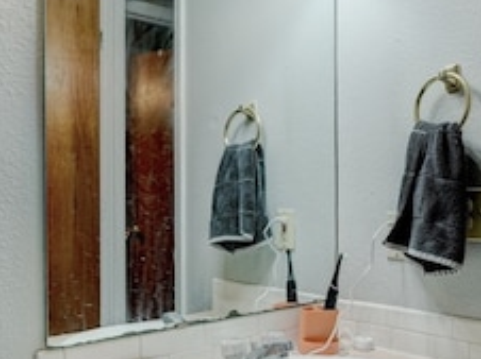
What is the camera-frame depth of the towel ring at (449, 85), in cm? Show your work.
Edges: (460, 65), (460, 125)
True size parallel to the image plane ~ 14.0 cm
Apparent size = 125 - 65 = 60 px
Focal length ~ 630 px
Depth = focal length * true size / apparent size = 630 * 14.0 / 60 = 147.0 cm
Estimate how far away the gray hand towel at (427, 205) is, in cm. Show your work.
Edges: (441, 122), (426, 272)
True size parallel to the image plane ~ 33.5 cm
Apparent size = sqrt((441 - 426)**2 + (272 - 122)**2) = 151 px
Depth = focal length * true size / apparent size = 630 * 33.5 / 151 = 139.8 cm
